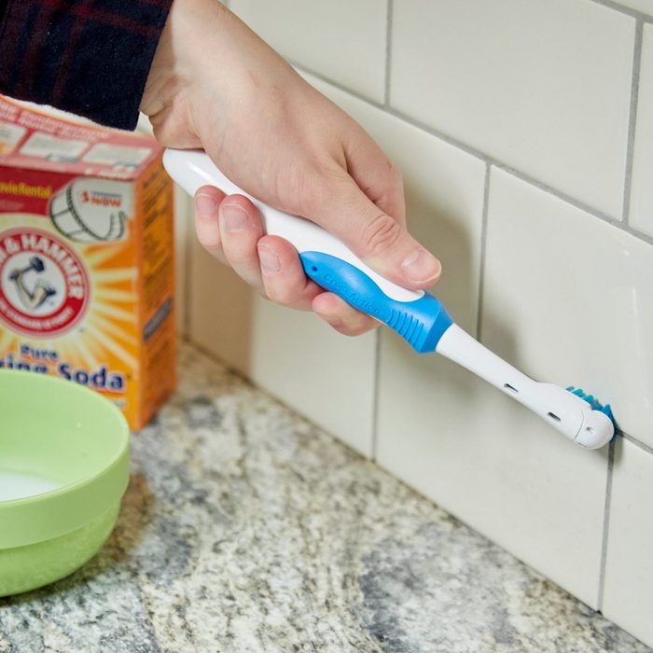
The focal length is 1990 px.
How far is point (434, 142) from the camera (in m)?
0.872
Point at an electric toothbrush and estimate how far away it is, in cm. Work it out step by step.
Location: (406, 310)
Edge pixels: (167, 153), (607, 440)
Span in pixels = sqrt((607 - 167)^2 + (440 - 153)^2) = 525 px
Real span ≈ 22.0 cm
Depth = focal length * real span / span in pixels = 1990 * 22.0 / 525 = 83.4 cm
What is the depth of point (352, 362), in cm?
97.3
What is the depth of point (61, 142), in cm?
96.5
